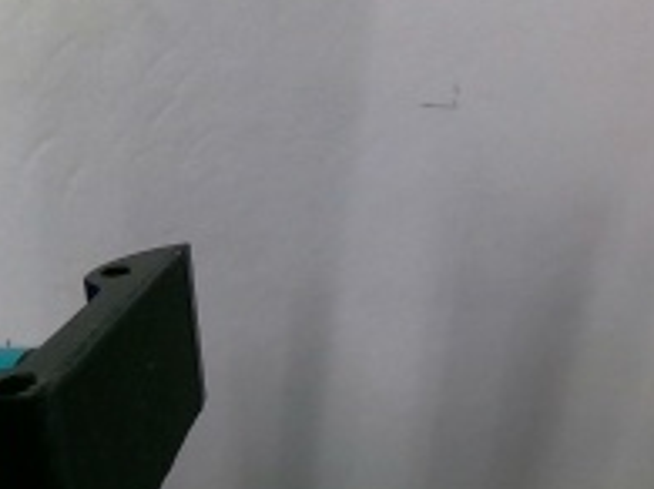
Give me the range from the camera to the white table cover at pixel <373, 122>. Reply in plain English.
It's roughly 5.6 in from the lens.

What's the z-distance of the spot at <430, 142> from the camera? Reply in plain English.
Its depth is about 5.6 in.

distance from camera to the spot at <565, 8>? Reply in plain English.
About 5.3 in from the camera.

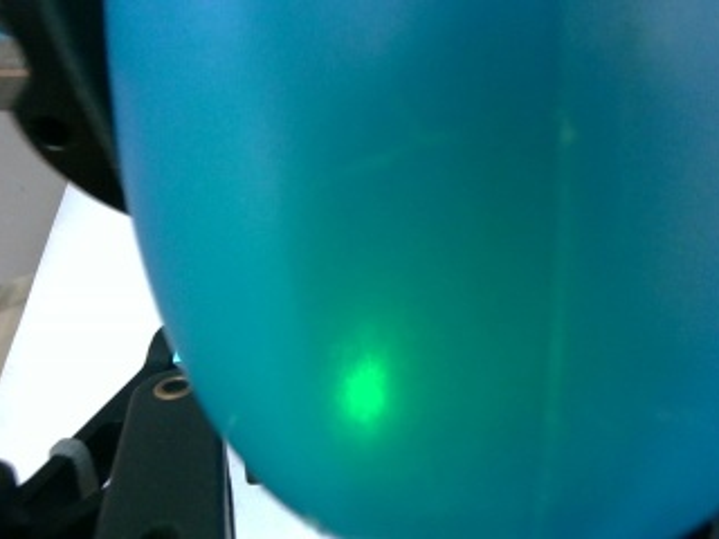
Give me the range from the camera to the spot at <1, 97>. Reply in plain English.
It's roughly 39.9 in from the lens.

What's the z-distance of the spot at <50, 320> from the camera? Reply in plain English.
Its depth is about 9.1 in.

distance from camera to the spot at <108, 268>? Reply in plain English.
About 9.6 in from the camera.

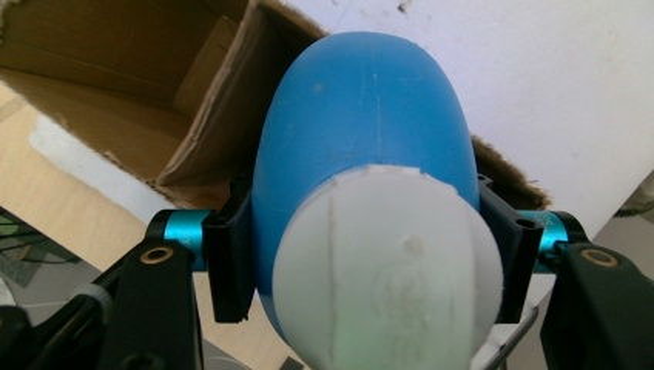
Give me the range from the camera to the spot at <511, 225>. Reply in plain English.
It's roughly 3.1 in from the lens.

What's the z-distance of the spot at <502, 230> from the camera? Reply in plain English.
Its depth is about 3.2 in.

distance from camera to the white cap at pixel <386, 270>? Reply in plain English.
About 2.1 in from the camera.

